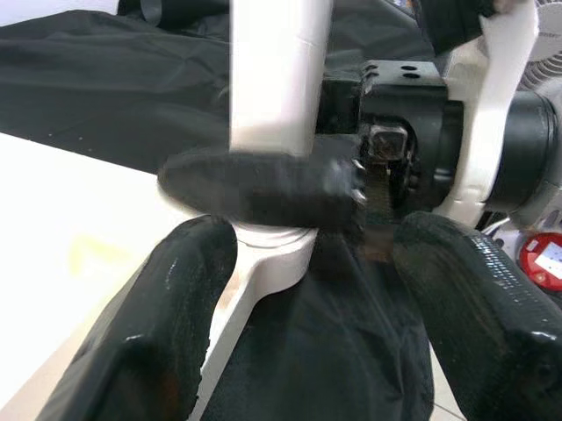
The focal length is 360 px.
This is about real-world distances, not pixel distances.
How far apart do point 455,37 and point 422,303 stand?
7.1cm

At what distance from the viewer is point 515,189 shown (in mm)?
117

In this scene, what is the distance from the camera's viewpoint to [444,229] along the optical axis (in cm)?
7.9

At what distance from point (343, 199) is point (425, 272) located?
0.105ft

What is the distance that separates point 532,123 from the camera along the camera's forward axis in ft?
0.371

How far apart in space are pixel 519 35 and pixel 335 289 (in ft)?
0.437

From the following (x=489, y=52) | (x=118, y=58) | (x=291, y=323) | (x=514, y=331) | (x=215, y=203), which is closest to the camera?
(x=514, y=331)

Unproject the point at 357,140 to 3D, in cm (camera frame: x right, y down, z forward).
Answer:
(2.4, -2.3, 11.7)

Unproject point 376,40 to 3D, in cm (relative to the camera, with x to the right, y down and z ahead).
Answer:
(12.7, -23.5, 49.3)

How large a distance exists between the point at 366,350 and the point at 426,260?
9.6 centimetres

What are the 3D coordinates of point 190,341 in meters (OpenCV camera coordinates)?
(-0.018, 0.025, 0.067)

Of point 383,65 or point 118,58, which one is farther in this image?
point 118,58

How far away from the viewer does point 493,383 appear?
0.061 m

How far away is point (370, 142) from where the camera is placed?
11.3cm

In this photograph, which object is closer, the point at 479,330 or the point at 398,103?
the point at 479,330

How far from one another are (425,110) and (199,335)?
91 mm

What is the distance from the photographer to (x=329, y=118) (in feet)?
0.494

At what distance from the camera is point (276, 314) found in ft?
0.574

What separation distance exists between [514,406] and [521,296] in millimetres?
19

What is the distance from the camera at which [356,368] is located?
6.12 inches

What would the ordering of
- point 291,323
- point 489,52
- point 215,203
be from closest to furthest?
point 489,52
point 215,203
point 291,323

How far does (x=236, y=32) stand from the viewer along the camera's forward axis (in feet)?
0.438

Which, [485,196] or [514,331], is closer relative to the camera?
[514,331]
